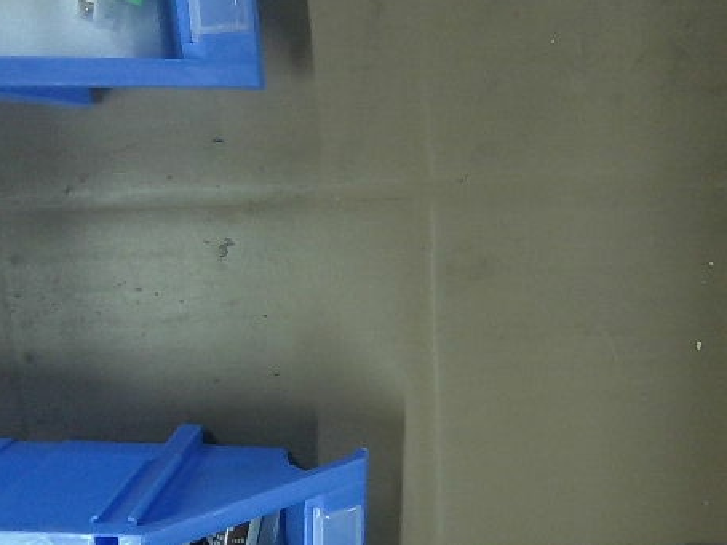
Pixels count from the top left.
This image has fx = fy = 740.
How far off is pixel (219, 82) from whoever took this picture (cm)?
The depth is 36.2 centimetres.

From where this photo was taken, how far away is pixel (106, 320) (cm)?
Approximately 45.2 centimetres.

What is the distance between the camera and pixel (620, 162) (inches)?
16.6 inches from the camera.

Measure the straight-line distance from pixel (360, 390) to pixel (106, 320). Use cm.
I get 15.8 centimetres.

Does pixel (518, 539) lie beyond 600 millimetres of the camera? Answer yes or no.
no

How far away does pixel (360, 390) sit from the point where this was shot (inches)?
Roughly 17.7 inches from the viewpoint.

